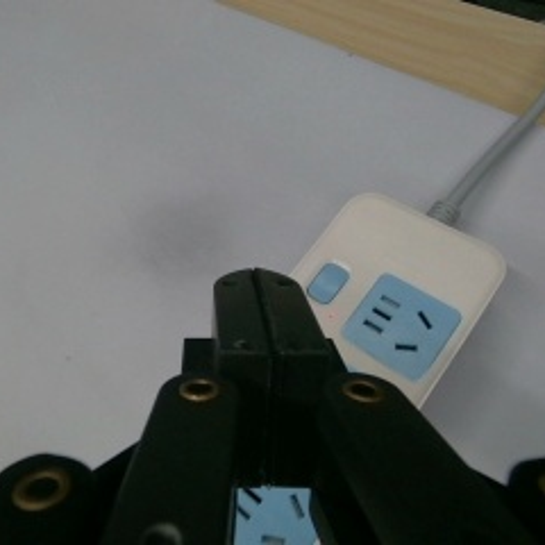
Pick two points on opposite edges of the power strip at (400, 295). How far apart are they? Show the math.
Real size ≈ 6.8 cm
Edge pixels: (317, 242), (466, 337)
Apparent size = √((466 - 317)² + (337 - 242)²) = 177 px
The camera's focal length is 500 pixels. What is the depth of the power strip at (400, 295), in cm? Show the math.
Distance = focal length × real size / apparent size = 500 × 6.8 / 177 = 19.2 cm
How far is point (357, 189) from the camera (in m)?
0.254
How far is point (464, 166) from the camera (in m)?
0.248
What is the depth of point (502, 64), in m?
0.299
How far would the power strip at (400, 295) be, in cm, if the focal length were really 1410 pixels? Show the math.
Distance = focal length × real size / apparent size = 1410 × 6.8 / 177 = 54.2 cm
